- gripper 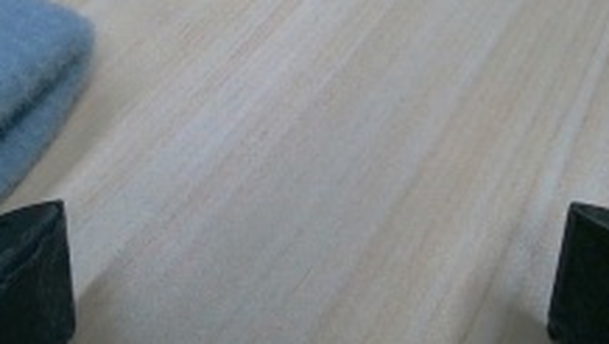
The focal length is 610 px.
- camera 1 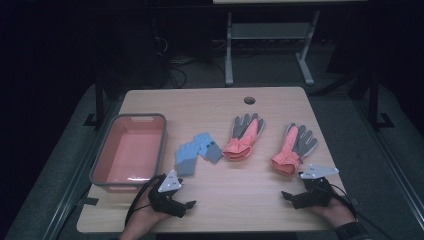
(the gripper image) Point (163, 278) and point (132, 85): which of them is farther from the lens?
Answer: point (132, 85)
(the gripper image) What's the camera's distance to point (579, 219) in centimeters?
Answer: 8.7
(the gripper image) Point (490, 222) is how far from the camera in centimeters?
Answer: 11.6
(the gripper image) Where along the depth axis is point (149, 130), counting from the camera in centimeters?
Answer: 12.1
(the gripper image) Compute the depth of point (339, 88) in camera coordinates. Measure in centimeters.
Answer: 13.0
